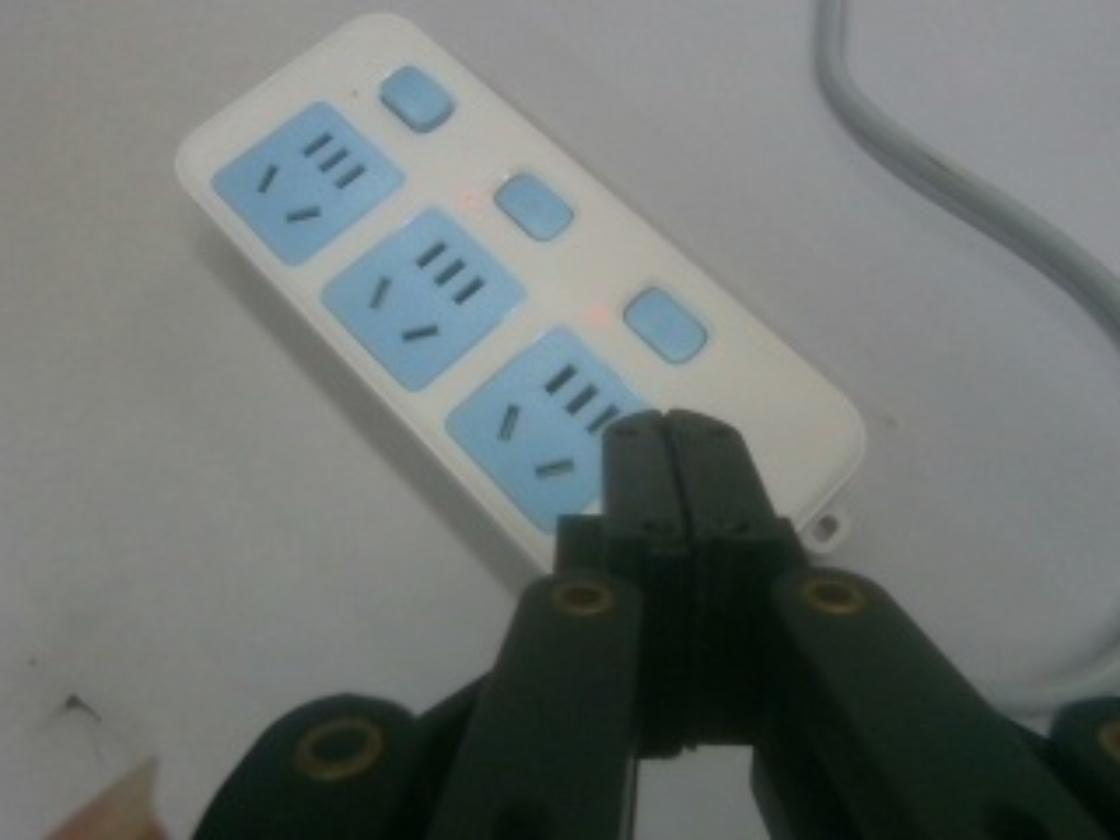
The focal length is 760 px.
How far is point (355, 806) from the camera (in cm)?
5.2
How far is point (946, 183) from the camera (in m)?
0.208
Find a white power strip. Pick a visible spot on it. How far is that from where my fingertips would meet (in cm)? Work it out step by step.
Where the fingertips would meet: at (657, 464), depth: about 11.2 cm
White power strip: at (512, 292), depth: about 16.7 cm
Forward = object depth - fingertip depth = 16.7 - 11.2 = 5.5 cm
Right of the fingertips: about -2.7 cm
Down from the fingertips: about -3.4 cm
Distance = sqrt(forward^2 + right^2 + down^2) = sqrt(5.5^2 + (-2.7)^2 + (-3.4)^2) = 7.0 cm
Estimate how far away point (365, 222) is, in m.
0.172
